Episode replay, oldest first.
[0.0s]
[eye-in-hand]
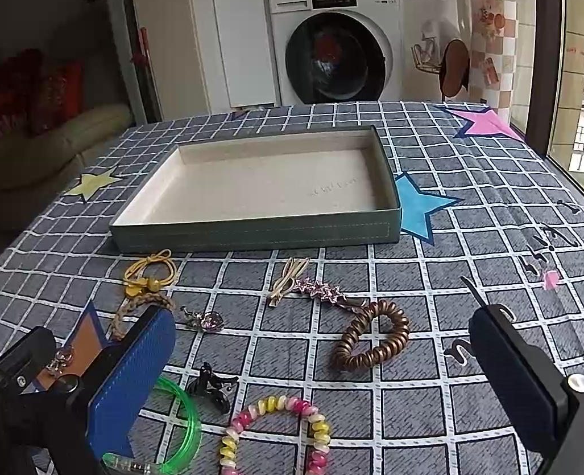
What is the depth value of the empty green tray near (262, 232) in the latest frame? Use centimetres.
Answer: Around 30.9 cm.
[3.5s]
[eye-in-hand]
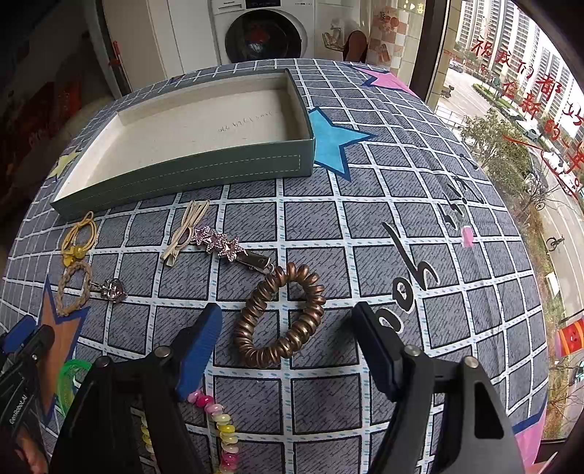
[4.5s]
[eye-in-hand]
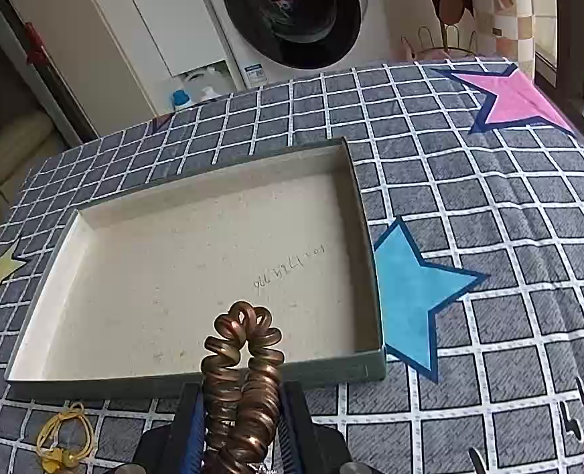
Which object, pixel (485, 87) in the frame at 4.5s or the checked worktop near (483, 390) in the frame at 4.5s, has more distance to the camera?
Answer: Pixel (485, 87) in the frame at 4.5s.
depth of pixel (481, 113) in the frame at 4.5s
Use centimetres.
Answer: Around 39.6 cm.
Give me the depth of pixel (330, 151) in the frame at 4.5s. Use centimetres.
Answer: Around 36.4 cm.
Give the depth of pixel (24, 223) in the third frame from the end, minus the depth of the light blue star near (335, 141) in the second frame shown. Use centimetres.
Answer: 112.0 cm.
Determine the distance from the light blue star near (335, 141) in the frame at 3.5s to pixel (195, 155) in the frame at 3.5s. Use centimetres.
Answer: Around 13.3 cm.
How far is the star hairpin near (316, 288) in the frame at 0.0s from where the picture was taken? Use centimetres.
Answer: Around 26.9 cm.
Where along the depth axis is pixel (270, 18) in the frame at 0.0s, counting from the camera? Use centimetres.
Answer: Around 136.4 cm.
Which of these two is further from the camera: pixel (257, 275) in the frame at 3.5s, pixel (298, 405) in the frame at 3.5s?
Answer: Pixel (257, 275) in the frame at 3.5s.
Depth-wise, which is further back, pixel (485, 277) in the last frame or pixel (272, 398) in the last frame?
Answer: Pixel (485, 277) in the last frame.
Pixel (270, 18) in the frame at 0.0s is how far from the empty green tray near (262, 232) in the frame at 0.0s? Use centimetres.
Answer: Around 144.2 cm.
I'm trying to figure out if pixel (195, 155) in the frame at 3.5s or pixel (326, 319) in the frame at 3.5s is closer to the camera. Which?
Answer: Pixel (326, 319) in the frame at 3.5s.
